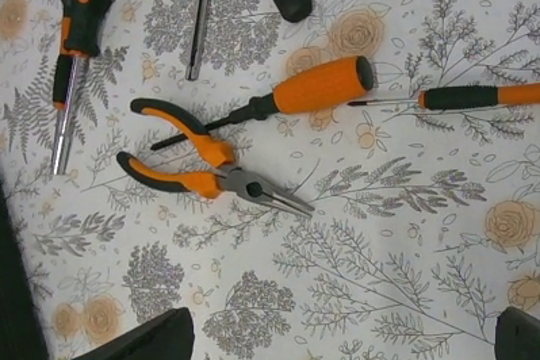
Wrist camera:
Judging by the photo, is the pliers at pixel (198, 179) left of the gripper fingertips or right of them? -> left
In relation to the orange-handled screwdriver at pixel (306, 88), is the pliers at pixel (198, 179) right or left in the image? -> left
Answer down or up: on screen, which way is the orange-handled screwdriver at pixel (306, 88) from the pliers at pixel (198, 179)? -> up
